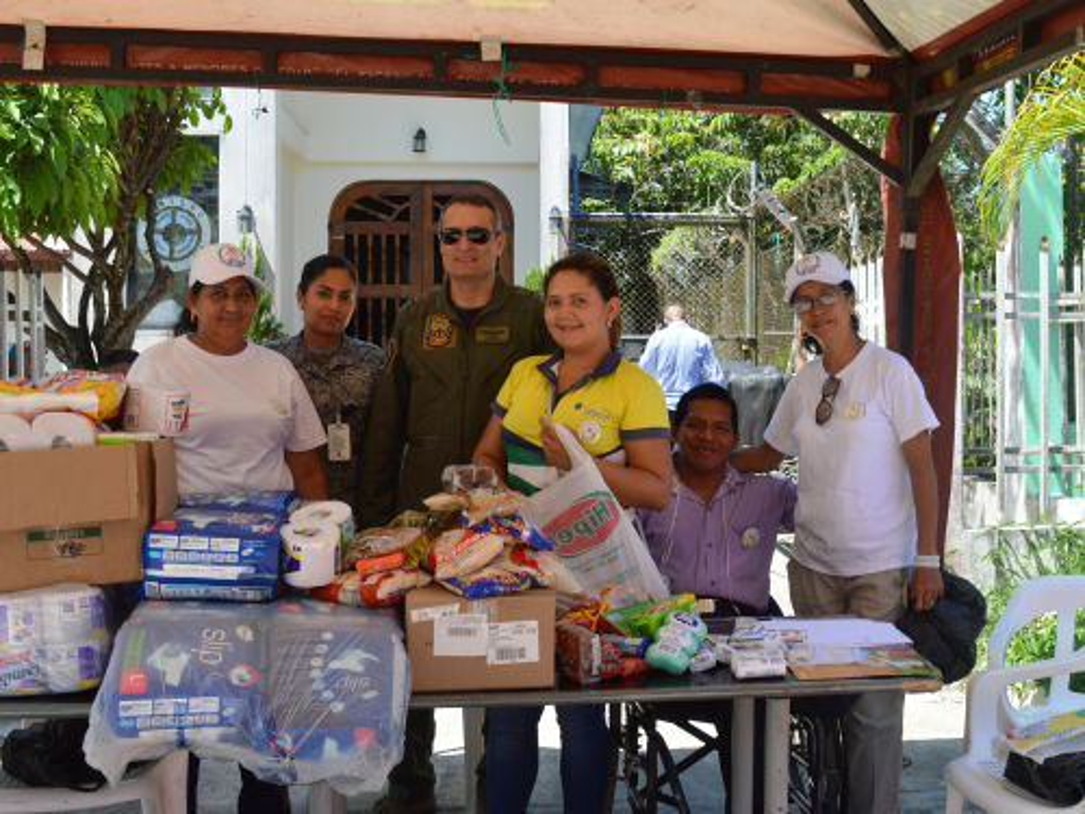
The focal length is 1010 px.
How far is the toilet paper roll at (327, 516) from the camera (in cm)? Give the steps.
Edge pixels: (298, 508), (353, 539)
Physical span ≈ 15.2 cm
Span in the image = √((353 − 298)² + (539 − 508)²) = 63 px
Distance from the camera = focal length × physical span ÷ span in the image = 1010 × 15.2 ÷ 63 = 243.7 cm
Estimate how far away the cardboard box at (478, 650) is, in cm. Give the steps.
Edge pixels: (406, 637), (555, 637)
Physical span ≈ 32.5 cm
Span in the image = 555 − 406 = 149 px
Distance from the camera = focal length × physical span ÷ span in the image = 1010 × 32.5 ÷ 149 = 220.3 cm
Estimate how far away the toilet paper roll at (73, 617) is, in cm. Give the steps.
Edge pixels: (41, 614), (106, 614)
Physical span ≈ 13.8 cm
Span in the image = 106 − 41 = 65 px
Distance from the camera = focal length × physical span ÷ span in the image = 1010 × 13.8 ÷ 65 = 214.4 cm
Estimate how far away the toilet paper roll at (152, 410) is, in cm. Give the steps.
Edge pixels: (124, 410), (188, 410)
Physical span ≈ 15.5 cm
Span in the image = 188 − 124 = 64 px
Distance from the camera = focal length × physical span ÷ span in the image = 1010 × 15.5 ÷ 64 = 244.6 cm
